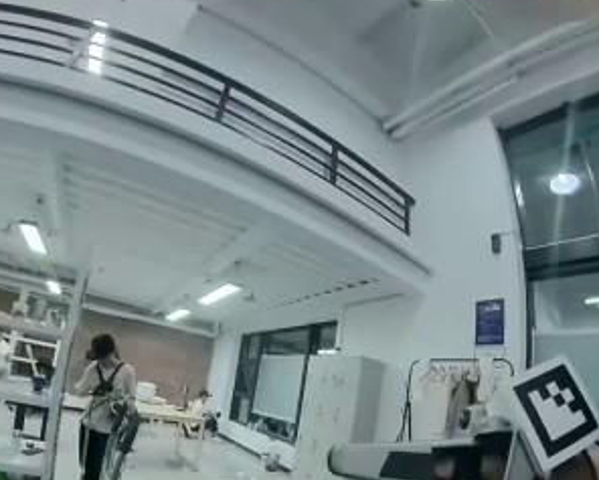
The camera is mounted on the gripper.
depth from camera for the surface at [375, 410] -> about 3.15 metres
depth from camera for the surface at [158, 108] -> about 2.01 metres
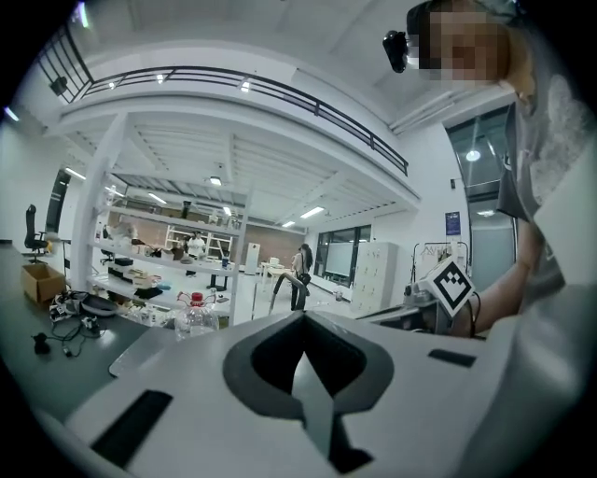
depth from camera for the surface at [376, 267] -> about 2.94 metres
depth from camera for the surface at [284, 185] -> about 3.16 metres
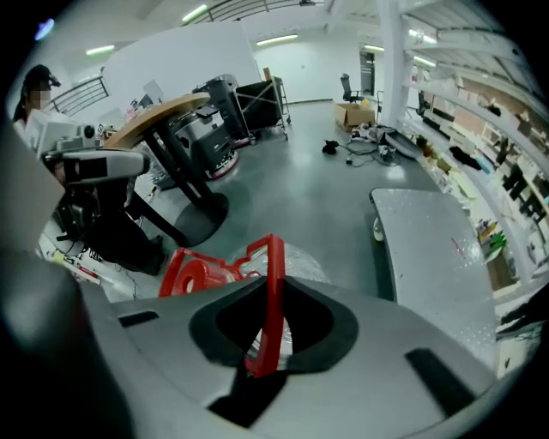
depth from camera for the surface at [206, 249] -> about 0.82 metres
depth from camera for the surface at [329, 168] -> about 1.03 metres
